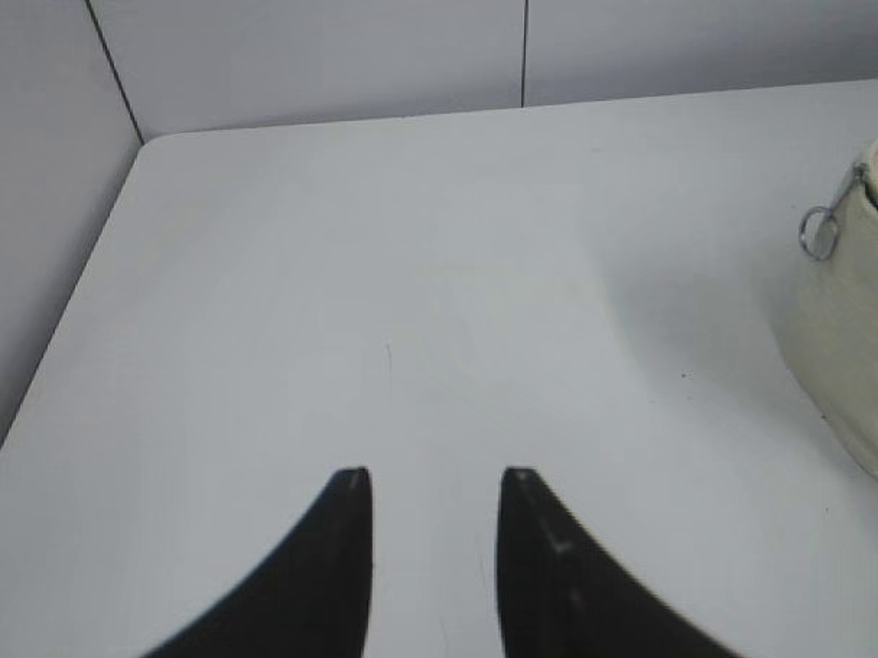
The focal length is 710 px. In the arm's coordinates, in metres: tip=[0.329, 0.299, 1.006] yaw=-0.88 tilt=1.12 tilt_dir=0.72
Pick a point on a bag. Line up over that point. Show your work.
Bag: at (842, 309)
Going straight down, the gripper lands: below the image
Gap right in the image ≈ 0.214 m
Gap up in the image ≈ 0.212 m
Image right, in the arm's axes = (cos(yaw), sin(yaw)) = (cos(-0.88), sin(-0.88)) = (0.637, -0.771)
Image up, in the arm's axes = (-sin(yaw), cos(yaw)) = (0.771, 0.637)
Move = gap right × image right + gap up × image up = 0.214 × (0.637, -0.771) + 0.212 × (0.771, 0.637) = (0.300, -0.030) m
Target = tip + move = (0.329, 0.299) + (0.300, -0.030) = (0.629, 0.269) m
Distance to move = √(0.300² + (-0.030)²) = 0.301 m
Lined up before the move (within 0.02 m)? 0.301 ≥ 0.02, so no
